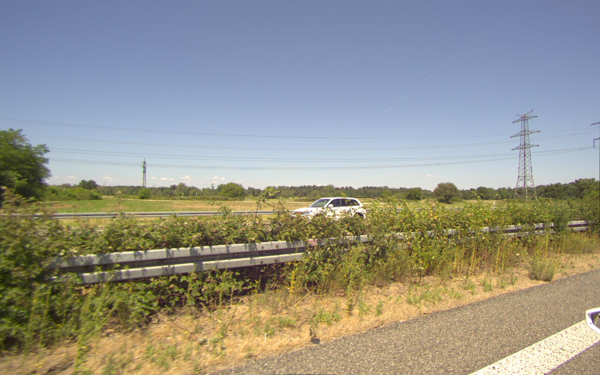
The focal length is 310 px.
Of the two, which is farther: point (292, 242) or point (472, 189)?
point (472, 189)

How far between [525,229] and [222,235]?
311 inches

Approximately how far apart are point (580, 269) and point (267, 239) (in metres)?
6.29

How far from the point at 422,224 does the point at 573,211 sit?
698 cm

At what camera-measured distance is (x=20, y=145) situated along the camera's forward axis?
182 ft

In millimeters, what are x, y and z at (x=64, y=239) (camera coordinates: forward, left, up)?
(3151, 2439, -492)

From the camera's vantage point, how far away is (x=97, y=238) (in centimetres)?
343

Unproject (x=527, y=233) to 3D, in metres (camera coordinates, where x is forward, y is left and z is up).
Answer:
(7.66, -5.62, -1.05)

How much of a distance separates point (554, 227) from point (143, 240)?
34.0 feet

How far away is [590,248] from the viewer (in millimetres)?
8381

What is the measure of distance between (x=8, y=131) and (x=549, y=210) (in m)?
72.2

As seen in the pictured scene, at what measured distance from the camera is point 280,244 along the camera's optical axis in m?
4.36

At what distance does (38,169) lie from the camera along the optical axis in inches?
2199

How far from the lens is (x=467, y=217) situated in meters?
6.48

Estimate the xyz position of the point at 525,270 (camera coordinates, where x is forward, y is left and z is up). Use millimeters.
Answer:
(5900, -4283, -1478)

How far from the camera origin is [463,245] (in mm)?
5963

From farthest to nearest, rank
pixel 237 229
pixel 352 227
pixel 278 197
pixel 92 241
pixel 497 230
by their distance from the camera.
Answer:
pixel 497 230, pixel 352 227, pixel 278 197, pixel 237 229, pixel 92 241

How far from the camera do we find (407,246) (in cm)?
571

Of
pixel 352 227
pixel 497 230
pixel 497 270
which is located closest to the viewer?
pixel 352 227

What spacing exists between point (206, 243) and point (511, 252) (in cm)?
633

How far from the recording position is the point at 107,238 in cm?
342

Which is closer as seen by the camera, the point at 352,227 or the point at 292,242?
the point at 292,242

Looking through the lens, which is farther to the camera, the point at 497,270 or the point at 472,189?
the point at 472,189
